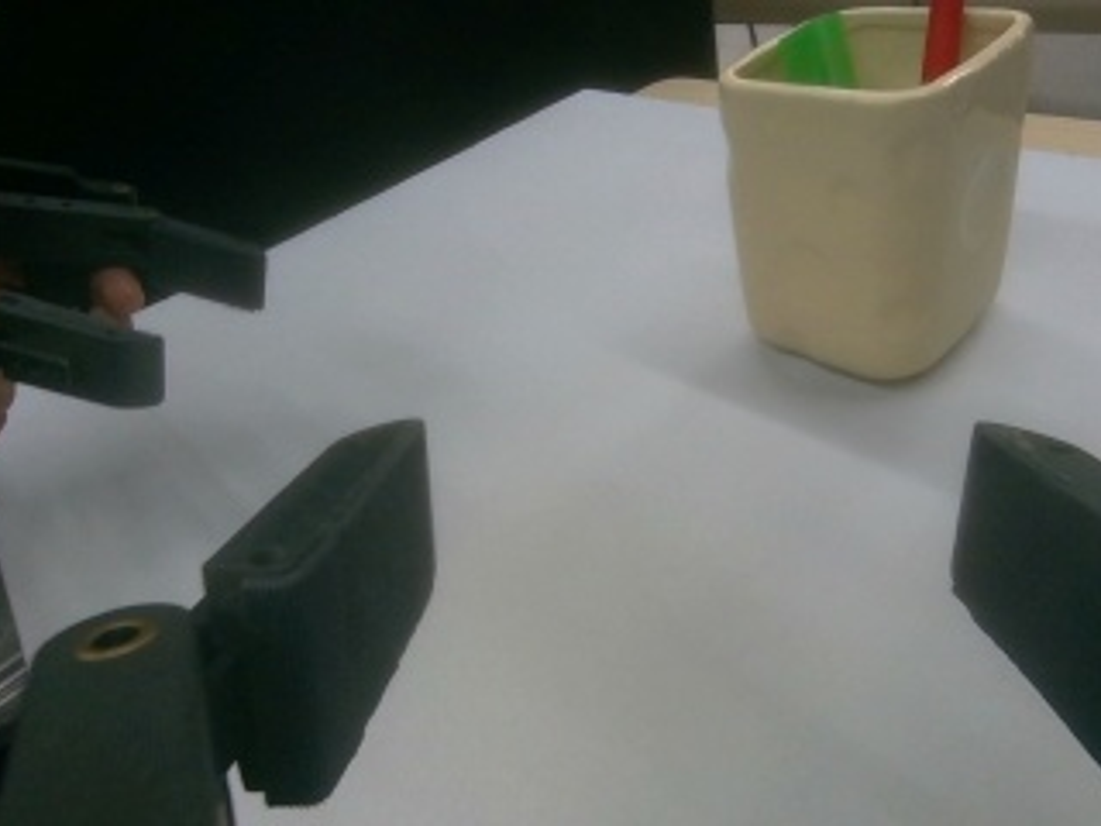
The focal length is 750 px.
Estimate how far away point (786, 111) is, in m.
0.238
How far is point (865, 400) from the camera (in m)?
0.284
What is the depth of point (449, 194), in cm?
51.9
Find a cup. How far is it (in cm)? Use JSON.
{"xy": [872, 166], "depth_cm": 22.8}
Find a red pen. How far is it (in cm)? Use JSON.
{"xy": [937, 43], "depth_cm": 25.0}
